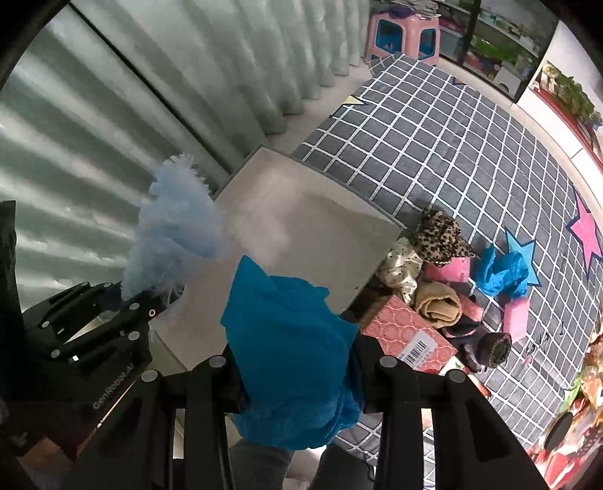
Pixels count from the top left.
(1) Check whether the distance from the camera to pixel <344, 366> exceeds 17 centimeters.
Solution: No.
